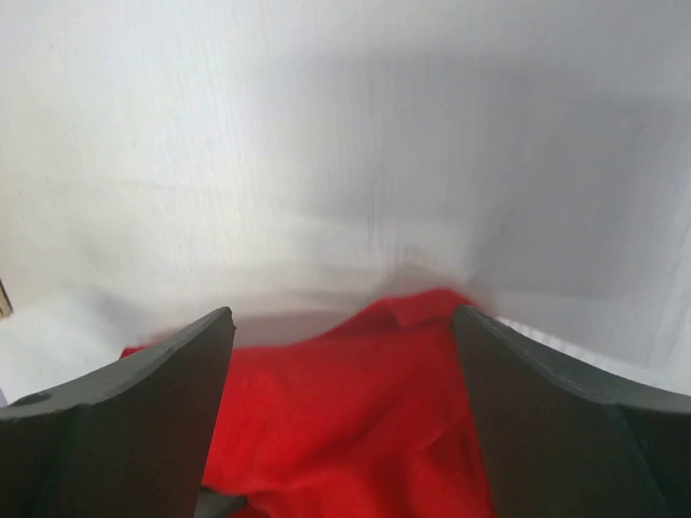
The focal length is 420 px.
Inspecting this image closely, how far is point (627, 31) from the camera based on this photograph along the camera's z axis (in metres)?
0.11

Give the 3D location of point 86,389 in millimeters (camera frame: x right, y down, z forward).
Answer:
(-49, 24, 79)

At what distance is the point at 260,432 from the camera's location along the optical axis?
21.1 cm

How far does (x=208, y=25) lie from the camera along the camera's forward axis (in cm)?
17.3

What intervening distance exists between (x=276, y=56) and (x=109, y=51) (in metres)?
0.11

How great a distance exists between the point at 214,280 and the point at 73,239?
14.5cm

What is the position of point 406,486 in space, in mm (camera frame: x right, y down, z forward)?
(25, 93, 177)

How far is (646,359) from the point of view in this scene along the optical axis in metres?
0.13

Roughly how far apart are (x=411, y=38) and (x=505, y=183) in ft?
0.18

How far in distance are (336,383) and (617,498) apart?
0.12m

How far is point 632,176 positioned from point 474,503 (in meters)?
0.13

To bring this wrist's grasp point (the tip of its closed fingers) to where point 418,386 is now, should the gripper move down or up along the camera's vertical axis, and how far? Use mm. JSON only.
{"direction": "down", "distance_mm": 31}

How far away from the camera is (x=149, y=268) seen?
0.863 ft

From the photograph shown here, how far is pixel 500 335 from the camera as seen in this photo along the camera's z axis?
0.358 feet

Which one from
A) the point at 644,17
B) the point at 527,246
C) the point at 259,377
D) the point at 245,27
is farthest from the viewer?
the point at 259,377

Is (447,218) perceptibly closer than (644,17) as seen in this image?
No

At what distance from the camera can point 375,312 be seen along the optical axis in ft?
0.58

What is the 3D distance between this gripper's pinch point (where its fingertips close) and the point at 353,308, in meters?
0.04

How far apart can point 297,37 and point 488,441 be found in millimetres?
150

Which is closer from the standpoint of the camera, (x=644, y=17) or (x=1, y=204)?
(x=644, y=17)

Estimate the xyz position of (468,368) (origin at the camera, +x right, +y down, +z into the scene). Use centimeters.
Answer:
(3.9, 3.3, 13.6)

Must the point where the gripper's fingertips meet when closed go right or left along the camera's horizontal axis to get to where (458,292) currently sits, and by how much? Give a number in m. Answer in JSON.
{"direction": "right", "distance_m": 0.043}

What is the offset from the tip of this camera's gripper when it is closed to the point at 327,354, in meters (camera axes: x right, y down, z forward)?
(-0.007, 0.021, 0.032)

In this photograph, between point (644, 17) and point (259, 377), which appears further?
point (259, 377)

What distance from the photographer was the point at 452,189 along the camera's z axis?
145 mm

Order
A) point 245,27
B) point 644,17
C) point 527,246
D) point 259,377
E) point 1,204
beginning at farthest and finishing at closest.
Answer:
point 1,204 > point 259,377 > point 245,27 > point 527,246 > point 644,17

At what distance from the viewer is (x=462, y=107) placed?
0.439 feet
